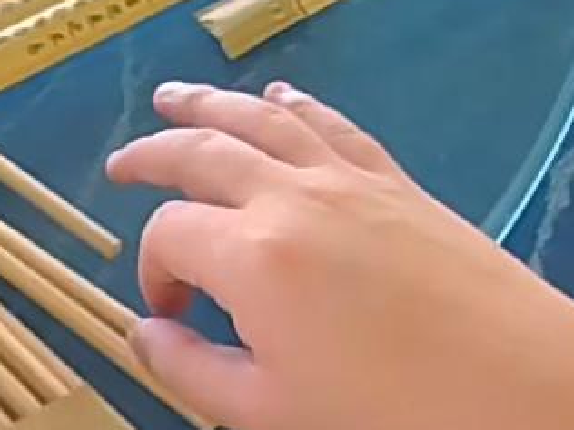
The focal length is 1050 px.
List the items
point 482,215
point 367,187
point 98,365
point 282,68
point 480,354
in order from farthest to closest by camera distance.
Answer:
1. point 282,68
2. point 482,215
3. point 98,365
4. point 367,187
5. point 480,354

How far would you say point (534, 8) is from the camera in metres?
0.449

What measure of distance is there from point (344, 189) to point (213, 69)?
0.160 m

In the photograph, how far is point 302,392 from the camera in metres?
0.286

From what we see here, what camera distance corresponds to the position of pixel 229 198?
311 millimetres

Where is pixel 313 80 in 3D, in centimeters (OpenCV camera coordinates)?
(1.2, -5.9, 45.7)

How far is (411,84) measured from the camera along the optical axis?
44.7 cm

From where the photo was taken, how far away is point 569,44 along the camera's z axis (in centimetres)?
42.9

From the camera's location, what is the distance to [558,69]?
1.382ft

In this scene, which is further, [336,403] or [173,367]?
[173,367]

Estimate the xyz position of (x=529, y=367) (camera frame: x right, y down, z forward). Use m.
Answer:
(0.063, 0.039, 0.274)

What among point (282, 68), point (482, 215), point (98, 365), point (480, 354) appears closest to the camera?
point (480, 354)

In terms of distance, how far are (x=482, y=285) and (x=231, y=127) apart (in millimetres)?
97

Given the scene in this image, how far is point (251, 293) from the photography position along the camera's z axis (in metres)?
0.287

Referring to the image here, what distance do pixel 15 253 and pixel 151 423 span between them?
0.081 metres

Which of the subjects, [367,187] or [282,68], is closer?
[367,187]

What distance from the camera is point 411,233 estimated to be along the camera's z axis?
0.292 metres

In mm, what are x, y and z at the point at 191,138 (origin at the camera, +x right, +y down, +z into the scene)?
(-30, -24, 327)

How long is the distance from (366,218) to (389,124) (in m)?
0.149

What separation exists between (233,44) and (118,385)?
0.505ft

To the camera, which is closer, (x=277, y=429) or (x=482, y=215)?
(x=277, y=429)

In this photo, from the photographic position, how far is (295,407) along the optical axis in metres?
0.288

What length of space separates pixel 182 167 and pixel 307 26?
0.576 feet
